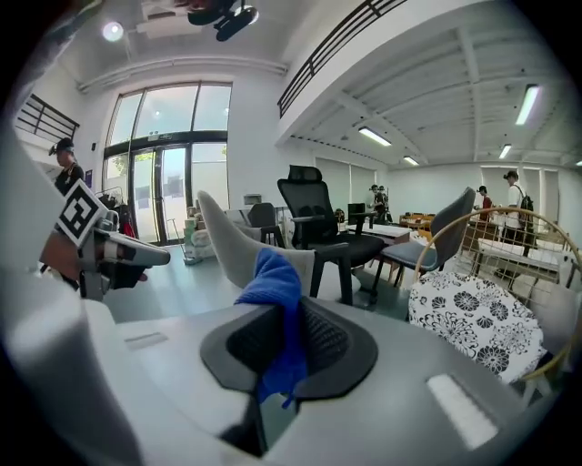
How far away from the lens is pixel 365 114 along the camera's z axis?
5.949 feet

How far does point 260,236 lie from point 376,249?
27.68 inches

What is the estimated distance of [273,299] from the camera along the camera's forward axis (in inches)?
3.23

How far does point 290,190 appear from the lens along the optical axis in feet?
3.632

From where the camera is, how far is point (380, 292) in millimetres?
967

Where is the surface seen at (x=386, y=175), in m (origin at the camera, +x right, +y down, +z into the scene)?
(3.967, -2.339, 5.033)

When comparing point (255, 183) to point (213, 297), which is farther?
point (255, 183)

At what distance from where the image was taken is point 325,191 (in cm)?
124.7

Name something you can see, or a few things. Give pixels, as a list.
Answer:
- blue cloth [275, 280]

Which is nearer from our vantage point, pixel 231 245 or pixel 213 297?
pixel 231 245

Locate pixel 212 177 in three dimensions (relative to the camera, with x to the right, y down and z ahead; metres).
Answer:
(-1.948, -1.224, 2.858)

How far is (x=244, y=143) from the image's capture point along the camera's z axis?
9.150 ft

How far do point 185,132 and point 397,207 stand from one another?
746.5 cm

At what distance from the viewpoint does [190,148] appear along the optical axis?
8.116 feet

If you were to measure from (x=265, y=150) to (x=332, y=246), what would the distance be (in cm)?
342.3

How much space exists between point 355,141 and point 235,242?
4.319 meters

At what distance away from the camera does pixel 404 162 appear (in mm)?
4217

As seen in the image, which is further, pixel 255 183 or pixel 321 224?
pixel 255 183
